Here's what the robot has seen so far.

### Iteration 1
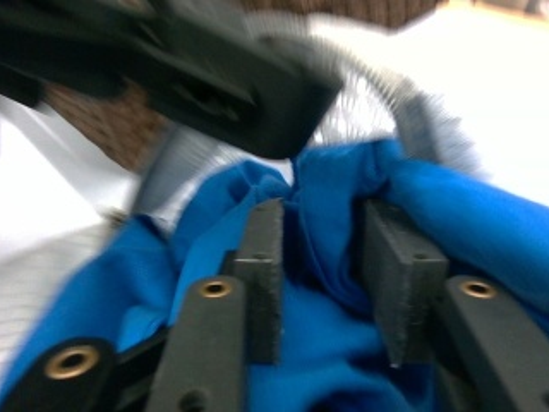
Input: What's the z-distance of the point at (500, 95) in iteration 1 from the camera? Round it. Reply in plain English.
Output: The depth of the point at (500, 95) in iteration 1 is 0.26 meters.

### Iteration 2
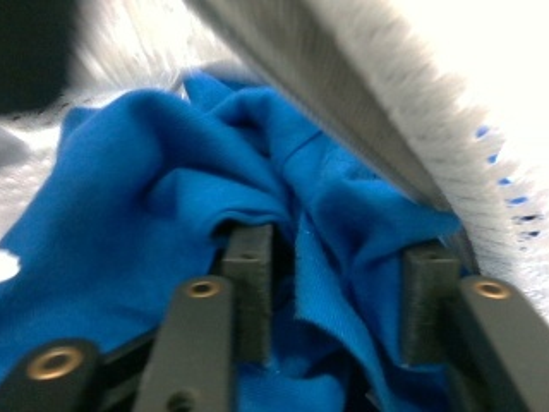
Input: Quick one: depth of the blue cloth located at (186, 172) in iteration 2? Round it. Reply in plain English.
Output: As far as I can tell, the blue cloth located at (186, 172) in iteration 2 is 0.10 meters from the camera.
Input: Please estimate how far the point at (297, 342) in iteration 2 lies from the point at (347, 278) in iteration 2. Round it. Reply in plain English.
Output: The distance from the point at (297, 342) in iteration 2 to the point at (347, 278) in iteration 2 is 0.02 meters.
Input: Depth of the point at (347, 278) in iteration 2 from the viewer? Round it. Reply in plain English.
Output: Measured from the camera, the point at (347, 278) in iteration 2 is 0.08 meters away.
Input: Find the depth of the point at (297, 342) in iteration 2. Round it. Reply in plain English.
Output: The point at (297, 342) in iteration 2 sits 0.08 meters from the camera.
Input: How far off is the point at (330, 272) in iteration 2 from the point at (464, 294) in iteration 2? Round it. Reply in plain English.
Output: A straight line from the point at (464, 294) in iteration 2 to the point at (330, 272) in iteration 2 would be 0.03 meters long.
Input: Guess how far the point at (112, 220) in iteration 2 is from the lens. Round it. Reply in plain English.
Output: The camera depth at the point at (112, 220) in iteration 2 is 0.09 meters.
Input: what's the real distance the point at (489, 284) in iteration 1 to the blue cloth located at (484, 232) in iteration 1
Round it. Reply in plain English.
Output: Taking depth into account, the point at (489, 284) in iteration 1 and the blue cloth located at (484, 232) in iteration 1 are 0.01 meters apart.
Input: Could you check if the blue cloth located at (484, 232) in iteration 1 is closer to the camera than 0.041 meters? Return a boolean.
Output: False
